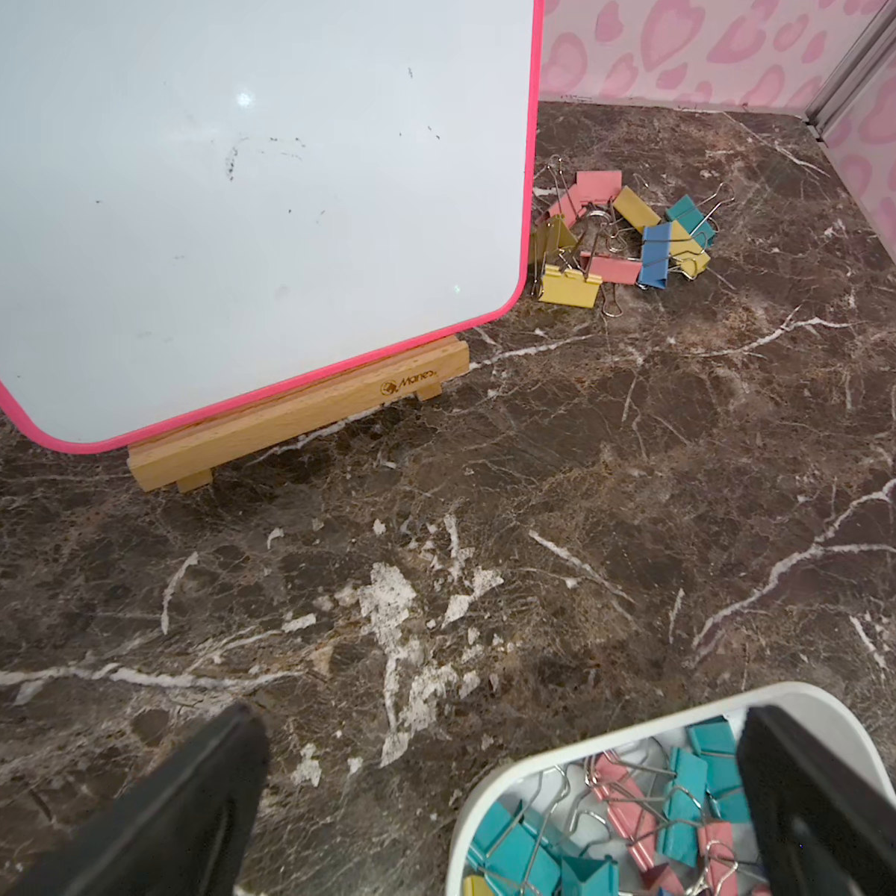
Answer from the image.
Along where the gripper points, the separation between its tips and the yellow clip at pixel 571,287 is 367 millimeters.
Relative to my fingers, the bare wooden stand at pixel 178,458 is on my left.
To face the yellow clip at pixel 571,287 head-on, the hand should translate 57 millimeters to the right and 9 millimeters up.
Measured along the approach axis, the fingertips are short of the bare wooden stand at pixel 178,458 by 160 millimeters.
